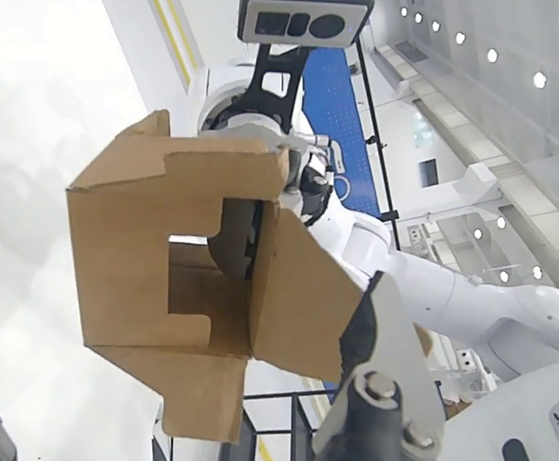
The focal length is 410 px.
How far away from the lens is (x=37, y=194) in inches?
14.96

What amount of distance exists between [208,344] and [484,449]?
414 millimetres

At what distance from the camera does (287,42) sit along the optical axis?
0.242 metres

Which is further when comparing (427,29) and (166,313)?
(427,29)

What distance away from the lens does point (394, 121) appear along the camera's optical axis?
6425 mm

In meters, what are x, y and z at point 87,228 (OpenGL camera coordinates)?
(-0.072, 0.001, -0.145)

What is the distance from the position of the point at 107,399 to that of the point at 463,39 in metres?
6.887

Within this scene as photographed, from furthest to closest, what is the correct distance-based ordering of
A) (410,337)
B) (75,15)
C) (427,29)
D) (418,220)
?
(427,29)
(418,220)
(75,15)
(410,337)

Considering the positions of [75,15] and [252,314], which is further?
[75,15]

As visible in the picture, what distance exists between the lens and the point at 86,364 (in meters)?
0.407

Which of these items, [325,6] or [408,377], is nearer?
[408,377]

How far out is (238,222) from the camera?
0.187m

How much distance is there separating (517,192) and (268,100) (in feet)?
19.734

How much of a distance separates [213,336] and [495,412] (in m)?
0.430

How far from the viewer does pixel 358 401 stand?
3.40 inches

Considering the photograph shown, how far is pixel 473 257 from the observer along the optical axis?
5778 millimetres

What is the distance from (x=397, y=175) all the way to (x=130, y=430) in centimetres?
609.3

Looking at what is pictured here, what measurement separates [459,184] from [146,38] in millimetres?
4613

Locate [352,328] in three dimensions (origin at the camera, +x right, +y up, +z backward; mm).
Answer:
(19, -27, -117)

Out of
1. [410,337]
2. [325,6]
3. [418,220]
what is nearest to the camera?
[410,337]

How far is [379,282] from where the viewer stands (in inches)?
5.00

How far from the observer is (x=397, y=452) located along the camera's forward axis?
0.258 ft

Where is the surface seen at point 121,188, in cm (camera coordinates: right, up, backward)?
(-5.6, 1.6, -14.0)
